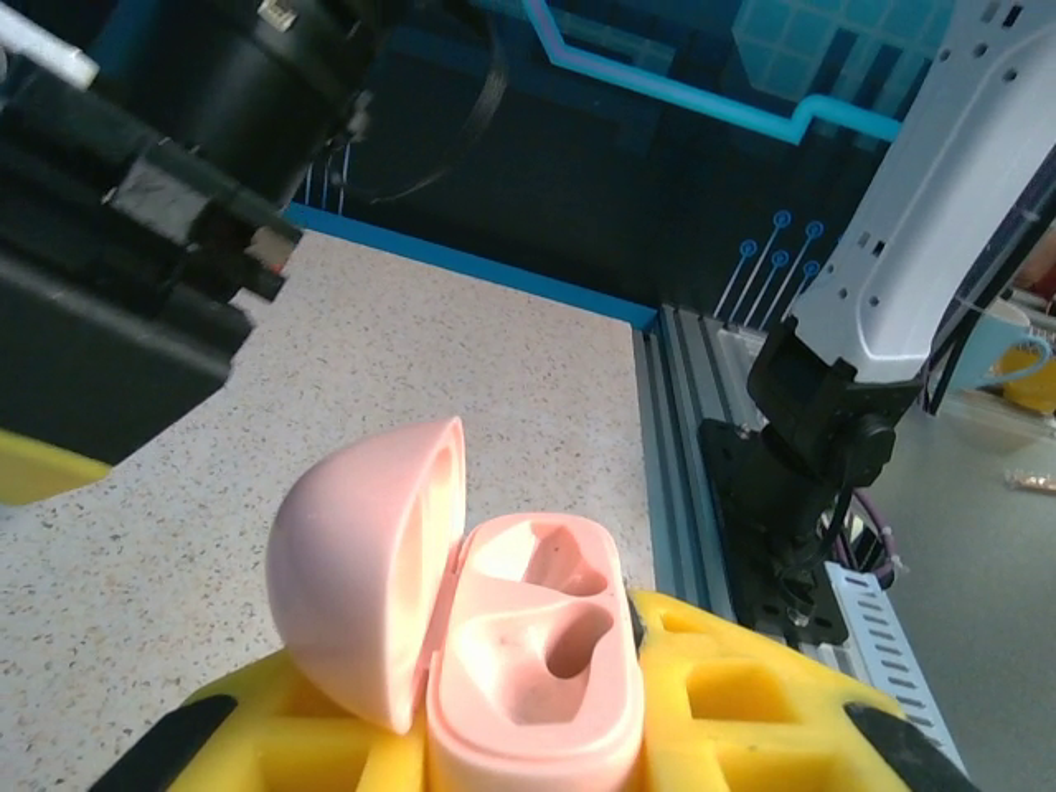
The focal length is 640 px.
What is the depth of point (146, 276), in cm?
14.5
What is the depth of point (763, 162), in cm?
62.6
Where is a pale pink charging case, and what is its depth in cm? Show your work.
Location: (537, 662)
Opposite edges: (308, 472), (634, 764)
Size in pixels = sqrt((634 - 308)**2 + (764 - 472)**2) = 438 px
True size ~ 4.1 cm
Depth = focal length * true size / size in pixels = 640 * 4.1 / 438 = 6.0 cm
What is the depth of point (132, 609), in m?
0.291
